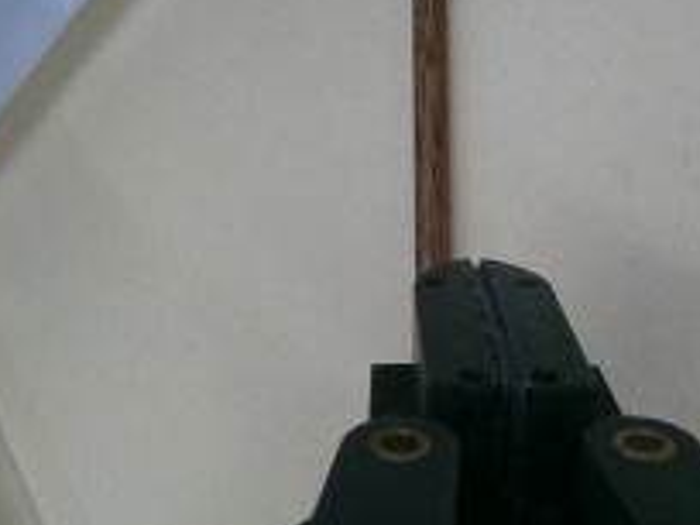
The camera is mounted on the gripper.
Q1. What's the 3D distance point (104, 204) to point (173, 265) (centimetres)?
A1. 3.3

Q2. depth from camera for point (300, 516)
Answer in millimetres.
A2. 134

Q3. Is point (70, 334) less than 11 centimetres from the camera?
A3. nope

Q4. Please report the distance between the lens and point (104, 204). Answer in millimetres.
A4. 195

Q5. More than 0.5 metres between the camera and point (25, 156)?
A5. nope

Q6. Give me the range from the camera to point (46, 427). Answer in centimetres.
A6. 18.0

